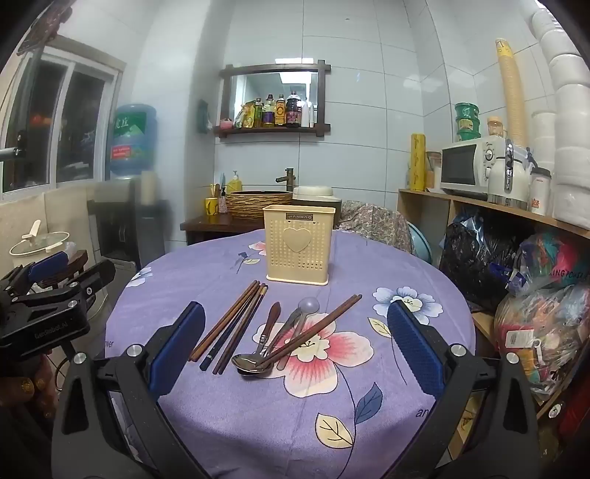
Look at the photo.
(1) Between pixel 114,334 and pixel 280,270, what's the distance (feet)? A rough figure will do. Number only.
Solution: 1
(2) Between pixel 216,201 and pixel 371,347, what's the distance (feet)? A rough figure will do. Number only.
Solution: 4
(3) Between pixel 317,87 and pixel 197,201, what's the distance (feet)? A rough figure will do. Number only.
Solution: 4
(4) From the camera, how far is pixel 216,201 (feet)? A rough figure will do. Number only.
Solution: 4
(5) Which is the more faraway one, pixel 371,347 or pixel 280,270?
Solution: pixel 280,270
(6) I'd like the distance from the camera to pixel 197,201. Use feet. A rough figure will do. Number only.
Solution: 4
